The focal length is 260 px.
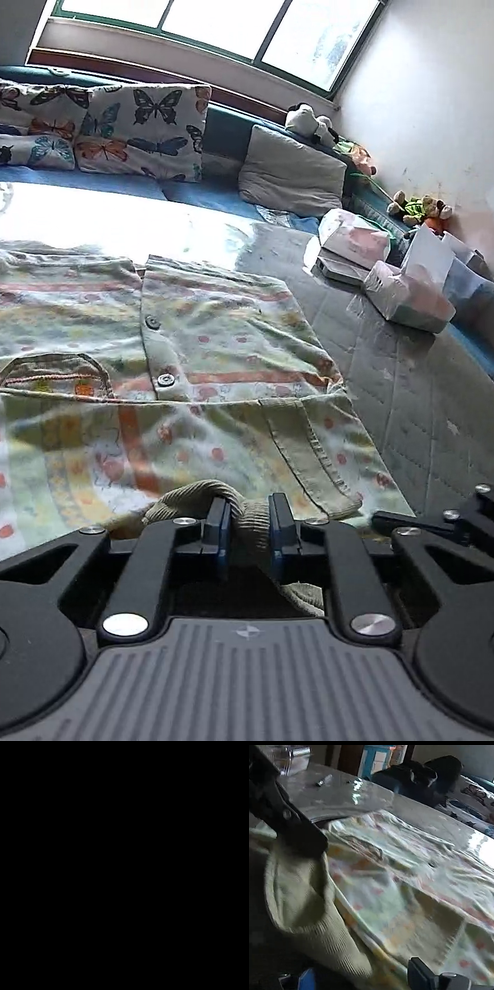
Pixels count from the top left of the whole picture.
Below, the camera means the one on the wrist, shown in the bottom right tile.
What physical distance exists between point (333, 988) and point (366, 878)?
12.6cm

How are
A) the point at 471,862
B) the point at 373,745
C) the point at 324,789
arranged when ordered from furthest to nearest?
the point at 373,745 > the point at 324,789 > the point at 471,862

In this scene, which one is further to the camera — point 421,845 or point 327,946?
point 421,845

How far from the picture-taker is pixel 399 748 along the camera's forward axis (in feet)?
13.45

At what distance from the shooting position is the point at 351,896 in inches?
9.34

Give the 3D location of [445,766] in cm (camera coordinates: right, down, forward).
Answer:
(58.1, -81.0, 189.6)

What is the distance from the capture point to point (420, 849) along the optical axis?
0.42 meters

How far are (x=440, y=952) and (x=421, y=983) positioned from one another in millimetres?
124

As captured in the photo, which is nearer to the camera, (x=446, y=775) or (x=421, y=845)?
(x=421, y=845)

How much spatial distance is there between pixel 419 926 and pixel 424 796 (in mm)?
1558

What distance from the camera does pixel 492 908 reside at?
0.30m

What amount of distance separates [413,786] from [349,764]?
1495mm

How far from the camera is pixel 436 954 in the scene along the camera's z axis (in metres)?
0.21

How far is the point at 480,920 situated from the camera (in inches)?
10.65

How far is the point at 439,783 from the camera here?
1932 mm

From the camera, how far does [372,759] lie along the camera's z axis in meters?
3.47

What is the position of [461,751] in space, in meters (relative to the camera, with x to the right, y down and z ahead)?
(0.766, -1.020, 1.992)
